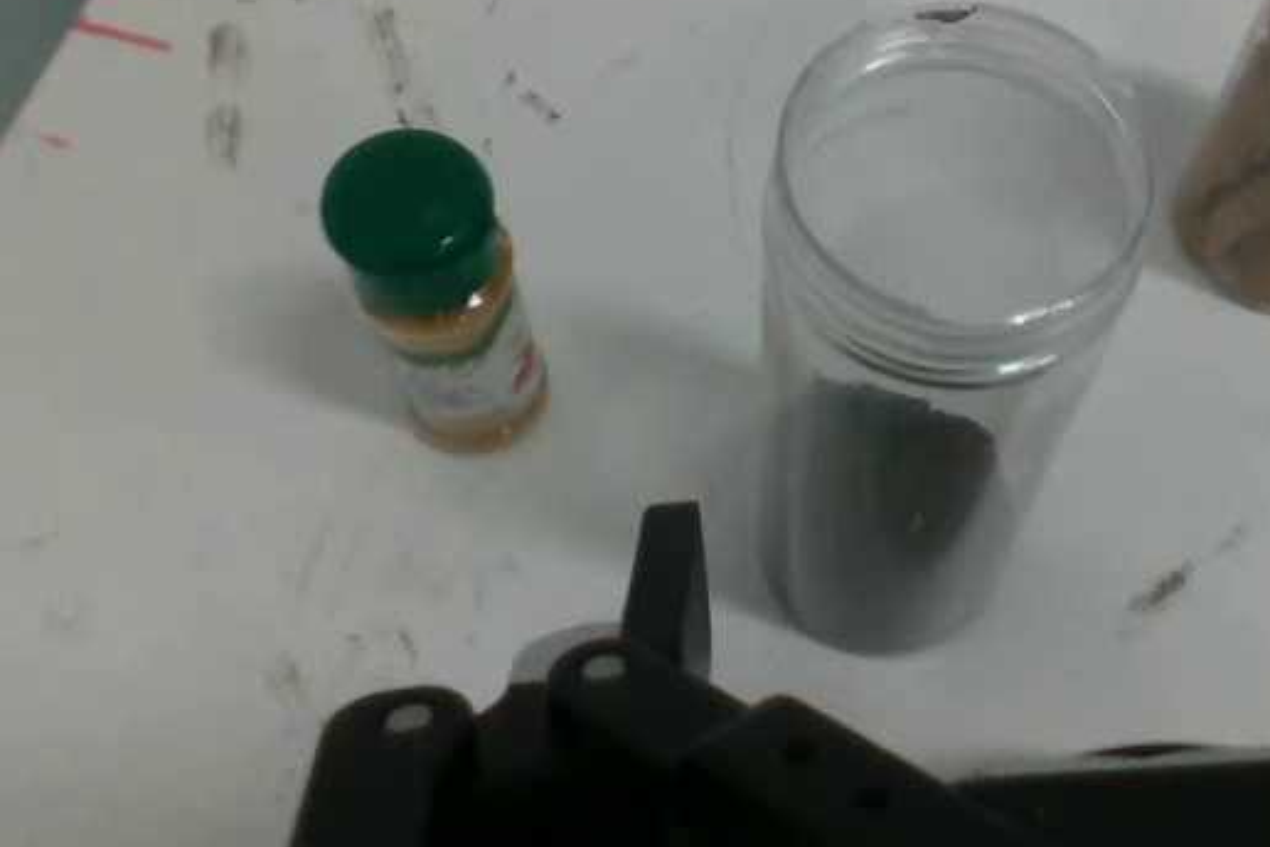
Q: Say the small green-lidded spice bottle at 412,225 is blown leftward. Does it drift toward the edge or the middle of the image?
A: The edge
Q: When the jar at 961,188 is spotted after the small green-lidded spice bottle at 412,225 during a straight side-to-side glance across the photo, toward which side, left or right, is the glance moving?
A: Right
